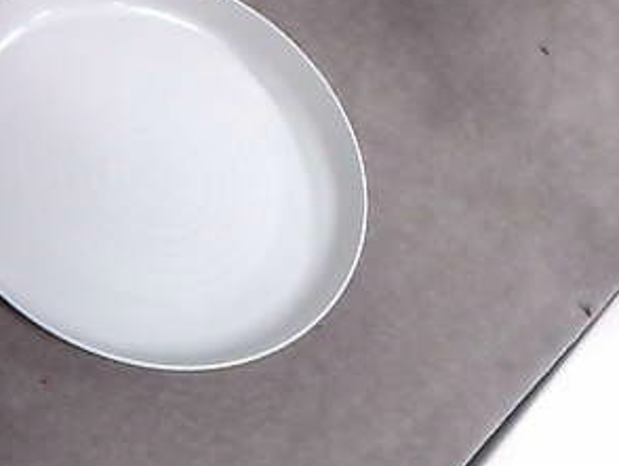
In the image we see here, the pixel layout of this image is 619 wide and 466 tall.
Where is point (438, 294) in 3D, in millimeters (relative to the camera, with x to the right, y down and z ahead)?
(64, 30, 467)

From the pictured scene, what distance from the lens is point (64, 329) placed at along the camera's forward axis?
0.38 m

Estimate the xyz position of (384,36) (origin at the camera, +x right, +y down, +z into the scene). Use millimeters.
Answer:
(40, -104, 521)

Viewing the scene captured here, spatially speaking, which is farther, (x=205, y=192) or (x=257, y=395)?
(x=205, y=192)

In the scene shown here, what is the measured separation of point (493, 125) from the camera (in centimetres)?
52.9

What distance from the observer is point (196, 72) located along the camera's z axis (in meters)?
0.46

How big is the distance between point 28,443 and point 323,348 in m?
0.13

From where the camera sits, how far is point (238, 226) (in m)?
0.43

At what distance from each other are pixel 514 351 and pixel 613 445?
0.235 feet

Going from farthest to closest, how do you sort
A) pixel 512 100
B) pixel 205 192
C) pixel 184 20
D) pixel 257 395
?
pixel 512 100
pixel 184 20
pixel 205 192
pixel 257 395

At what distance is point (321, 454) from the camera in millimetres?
406

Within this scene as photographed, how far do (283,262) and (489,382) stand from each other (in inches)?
4.67

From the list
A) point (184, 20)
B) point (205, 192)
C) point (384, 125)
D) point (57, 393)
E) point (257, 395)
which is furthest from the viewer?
point (384, 125)

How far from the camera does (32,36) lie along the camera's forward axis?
1.393ft

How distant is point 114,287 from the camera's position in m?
0.40

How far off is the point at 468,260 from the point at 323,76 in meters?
0.12

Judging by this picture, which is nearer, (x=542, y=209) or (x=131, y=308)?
(x=131, y=308)

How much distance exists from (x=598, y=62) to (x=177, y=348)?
1.113 ft

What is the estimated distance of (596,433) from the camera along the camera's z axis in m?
0.47

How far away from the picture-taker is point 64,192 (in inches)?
15.90

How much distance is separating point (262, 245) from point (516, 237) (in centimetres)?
14.9

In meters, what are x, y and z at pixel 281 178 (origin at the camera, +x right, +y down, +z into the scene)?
(-0.013, -0.025, 0.452)

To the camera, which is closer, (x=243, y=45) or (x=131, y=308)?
(x=131, y=308)
